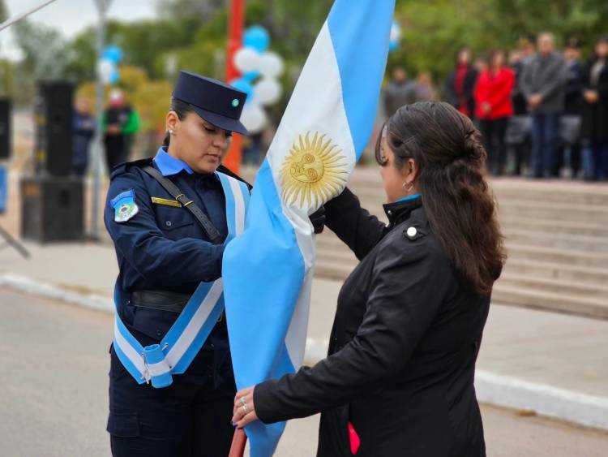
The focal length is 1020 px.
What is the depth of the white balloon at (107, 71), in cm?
1473.4
